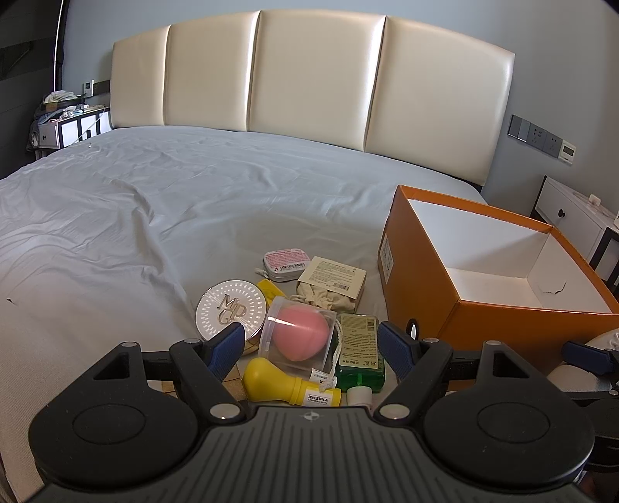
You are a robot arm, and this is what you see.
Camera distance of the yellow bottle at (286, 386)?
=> 21.7 centimetres.
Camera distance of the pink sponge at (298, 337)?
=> 24.3 centimetres.
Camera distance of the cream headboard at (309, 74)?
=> 89.7 centimetres.
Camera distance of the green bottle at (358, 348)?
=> 25.8 centimetres.
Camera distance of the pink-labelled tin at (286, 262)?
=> 36.7 centimetres.
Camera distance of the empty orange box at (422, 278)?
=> 24.4 centimetres.
